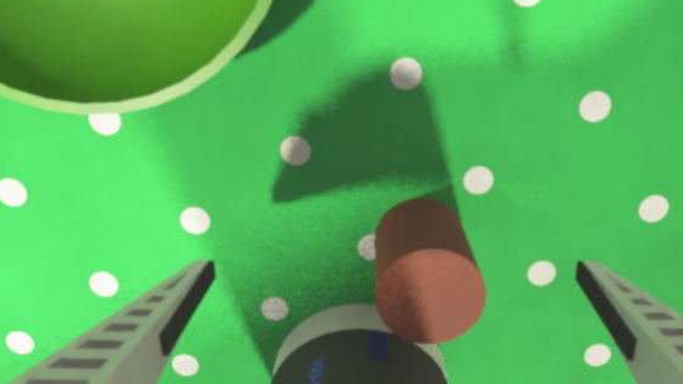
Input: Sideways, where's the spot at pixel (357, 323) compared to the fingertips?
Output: 1.2 centimetres left.
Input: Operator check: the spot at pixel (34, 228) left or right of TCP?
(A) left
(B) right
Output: A
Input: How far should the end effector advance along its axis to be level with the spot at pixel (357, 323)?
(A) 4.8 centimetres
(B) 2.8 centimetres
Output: B
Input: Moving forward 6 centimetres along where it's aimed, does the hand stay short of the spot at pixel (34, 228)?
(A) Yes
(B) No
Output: B
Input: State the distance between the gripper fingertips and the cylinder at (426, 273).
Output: 1.0 centimetres.
